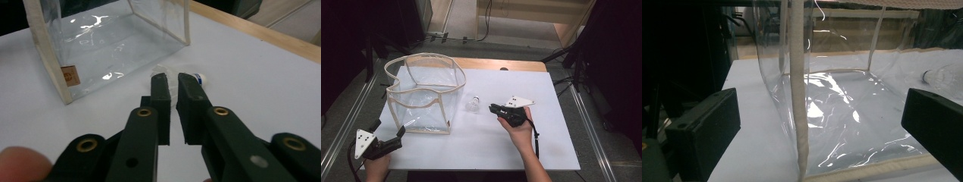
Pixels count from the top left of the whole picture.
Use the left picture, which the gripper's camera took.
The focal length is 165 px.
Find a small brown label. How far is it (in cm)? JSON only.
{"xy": [69, 76], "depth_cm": 22.4}
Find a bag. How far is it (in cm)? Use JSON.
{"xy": [105, 34], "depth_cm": 37.3}
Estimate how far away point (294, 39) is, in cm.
37.2
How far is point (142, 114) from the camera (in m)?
0.074
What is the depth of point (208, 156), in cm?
7.4
